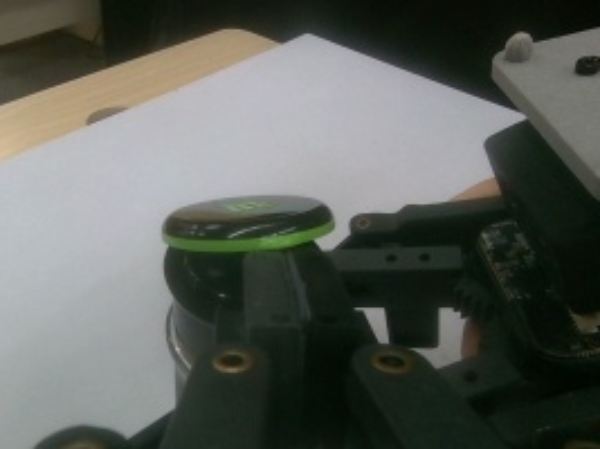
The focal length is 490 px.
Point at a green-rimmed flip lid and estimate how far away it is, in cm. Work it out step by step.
Pixel: (257, 223)
Edges: (162, 231), (330, 217)
Span in pixels = sqrt((330 - 162)^2 + (231 - 217)^2) = 169 px
True span ≈ 4.2 cm
Distance from the camera = focal length * true span / span in pixels = 490 * 4.2 / 169 = 12.2 cm
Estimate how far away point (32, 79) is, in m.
1.76
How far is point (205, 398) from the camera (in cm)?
6.5
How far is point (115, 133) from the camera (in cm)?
35.5
